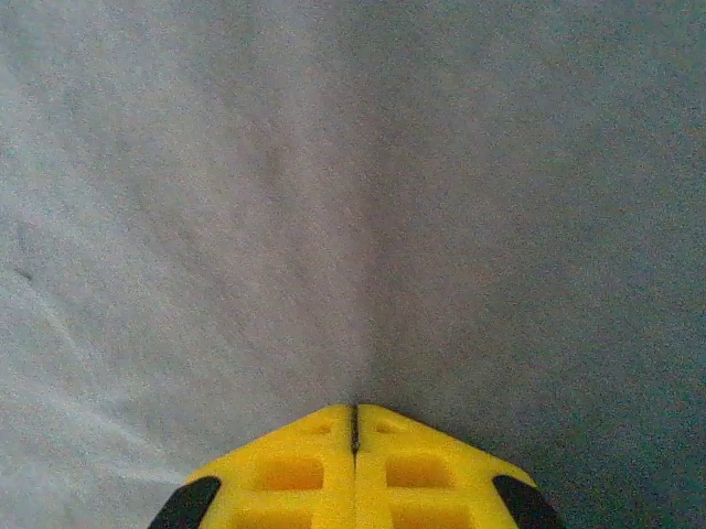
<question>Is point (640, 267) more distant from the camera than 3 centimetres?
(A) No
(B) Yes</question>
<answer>B</answer>
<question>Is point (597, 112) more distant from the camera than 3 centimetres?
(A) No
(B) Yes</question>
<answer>B</answer>
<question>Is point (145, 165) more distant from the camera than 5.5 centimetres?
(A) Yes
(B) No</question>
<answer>A</answer>
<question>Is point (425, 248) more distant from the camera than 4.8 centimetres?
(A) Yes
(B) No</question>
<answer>A</answer>
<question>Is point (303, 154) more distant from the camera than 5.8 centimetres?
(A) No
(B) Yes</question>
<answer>B</answer>
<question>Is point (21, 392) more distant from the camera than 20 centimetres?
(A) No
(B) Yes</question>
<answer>A</answer>
